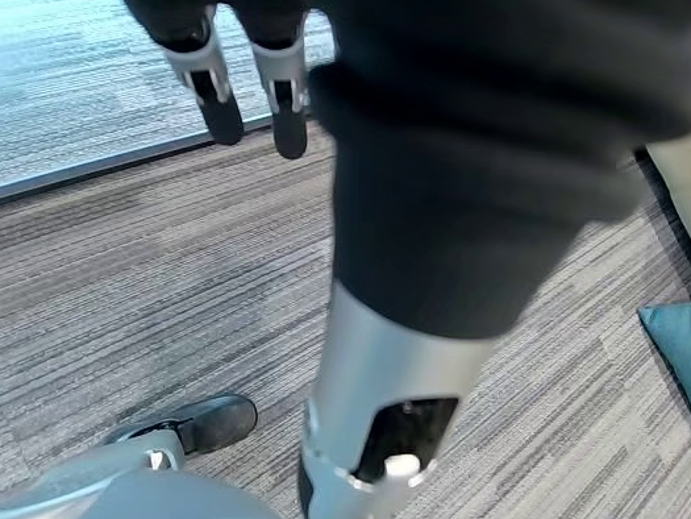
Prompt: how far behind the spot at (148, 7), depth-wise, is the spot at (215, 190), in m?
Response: ~0.542 m

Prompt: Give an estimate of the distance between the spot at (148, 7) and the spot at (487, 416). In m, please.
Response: ~0.764 m

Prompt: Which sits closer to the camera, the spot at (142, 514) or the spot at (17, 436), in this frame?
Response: the spot at (142, 514)

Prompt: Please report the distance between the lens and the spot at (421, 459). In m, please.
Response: ~0.087 m

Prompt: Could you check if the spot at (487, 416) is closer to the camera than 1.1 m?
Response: yes

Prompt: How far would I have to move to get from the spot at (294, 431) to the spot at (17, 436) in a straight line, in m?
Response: ~0.339 m

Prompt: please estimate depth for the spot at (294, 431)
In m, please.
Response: ~0.579 m

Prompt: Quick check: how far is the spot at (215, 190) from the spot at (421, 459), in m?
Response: ~0.599 m

